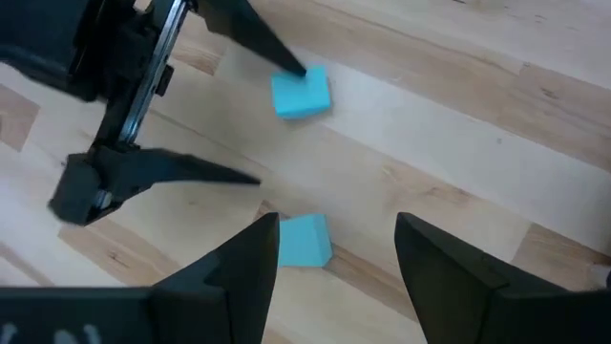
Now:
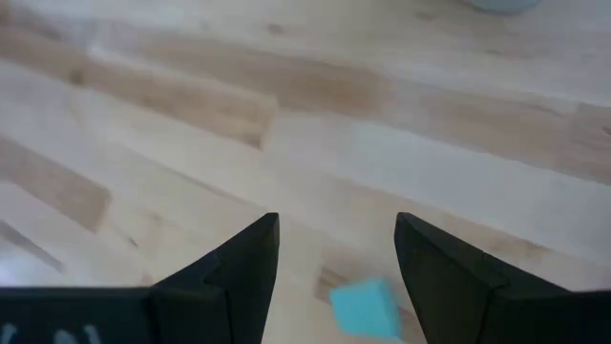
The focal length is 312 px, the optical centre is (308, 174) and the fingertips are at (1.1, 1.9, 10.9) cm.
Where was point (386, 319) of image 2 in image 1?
[319, 254]
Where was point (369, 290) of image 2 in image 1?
[306, 226]
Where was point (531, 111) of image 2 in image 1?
[481, 65]
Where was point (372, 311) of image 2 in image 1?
[306, 242]
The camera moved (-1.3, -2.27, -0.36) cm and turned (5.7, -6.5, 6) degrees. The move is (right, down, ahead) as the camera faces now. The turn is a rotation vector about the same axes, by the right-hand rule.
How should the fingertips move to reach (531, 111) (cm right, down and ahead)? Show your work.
Same point in image 1: (481, 65)
Lens distortion: small
Without the rotation = (481, 65) rotated by (-5.7, 6.5, -6) degrees = (512, 73)
Disparity in y = 73 - 111 = -38 px
Pixels from centre = 73 - 174 = -101 px
Depth = (focal length × move down - pixels from centre × move ahead) / disparity = (312 × (-2.27) - (-101) × (-0.36)) / (-38) = (-708.24 - 36.36) / (-38) = -744.6 / (-38) = 19.6 cm
Right of the camera ≈ 14.2 cm
Down from the camera ≈ -4.0 cm
From the fingertips = (right, down, depth) - fingertips = (14.2, -4.0, 19.6) - (1.1, 1.9, 10.9) = (13.1, -5.9, 8.7) cm
Is that point where the fingertips would close? no
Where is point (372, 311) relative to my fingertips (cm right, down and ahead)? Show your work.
Same point in image 1: (306, 242)
Lens distortion: small
Without the rotation = (306, 242) rotated by (-5.7, 6.5, -6) degrees = (351, 274)
Disparity in y = 274 - 311 = -37 px
Pixels from centre = 274 - 174 = 100 px
Depth = (focal length × move down - pixels from centre × move ahead) / disparity = (312 × (-2.27) - 100 × (-0.36)) / (-37) = (-708.24 - (-36)) / (-37) = -672.24 / (-37) = 18.2 cm
Right of the camera = (x - centre x) × depth / focal length = (372 - 308) × 18.2 / 312 = 3.7 cm
Down from the camera = (y - centre y) × depth / focal length = (311 - 174) × 18.2 / 312 = 8.0 cm
From the fingertips = (right, down, depth) - fingertips = (3.7, 8.0, 18.2) - (1.1, 1.9, 10.9) = (2.6, 6.1, 7.3) cm
Is that point where the fingertips would close? no
